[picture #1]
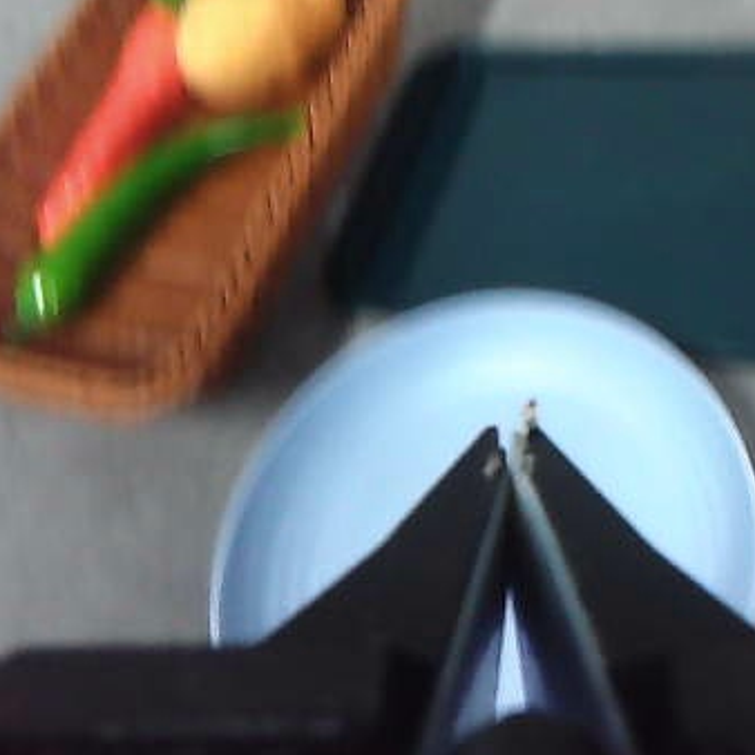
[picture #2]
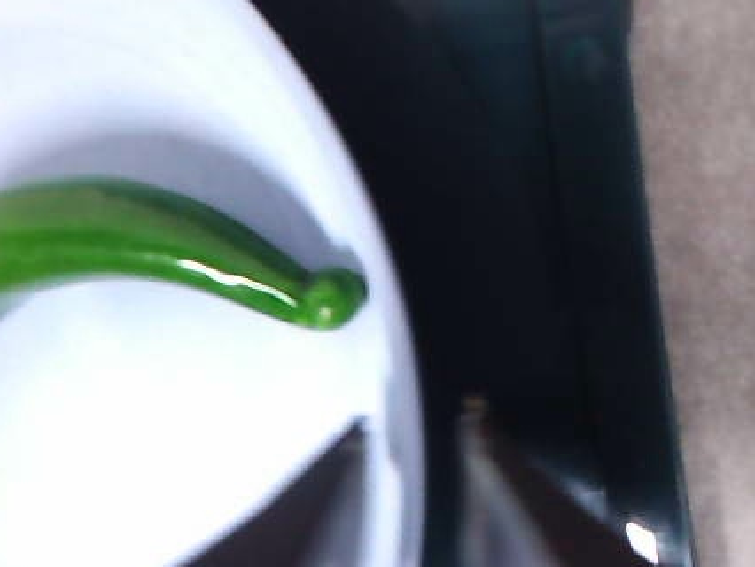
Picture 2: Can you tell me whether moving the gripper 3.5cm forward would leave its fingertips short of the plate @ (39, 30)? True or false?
true
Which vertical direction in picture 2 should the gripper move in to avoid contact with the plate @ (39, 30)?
down
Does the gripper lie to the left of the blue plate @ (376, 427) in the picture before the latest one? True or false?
false
